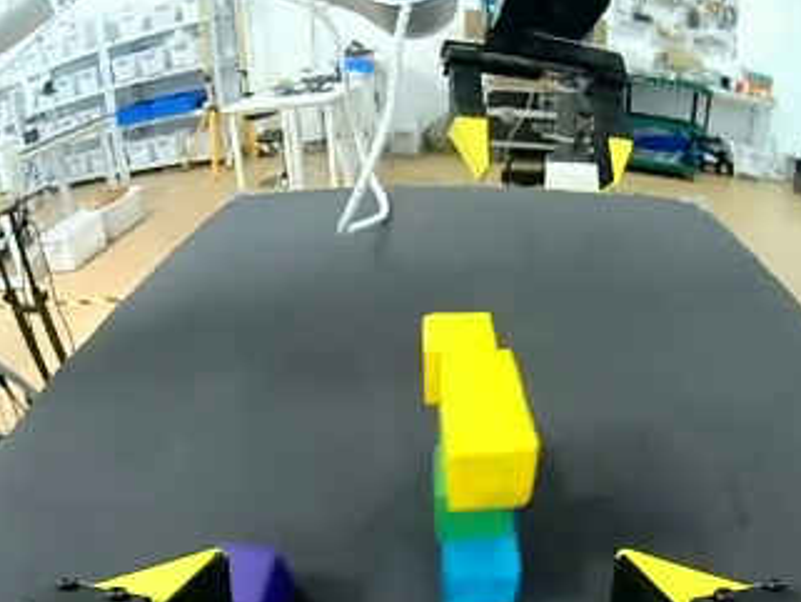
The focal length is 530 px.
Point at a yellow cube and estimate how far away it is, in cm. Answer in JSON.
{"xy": [487, 428], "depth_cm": 18.3}
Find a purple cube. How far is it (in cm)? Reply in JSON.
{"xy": [260, 578], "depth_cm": 19.5}
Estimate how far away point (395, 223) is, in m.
0.58
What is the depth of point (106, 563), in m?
0.23
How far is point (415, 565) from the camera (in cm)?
23.6
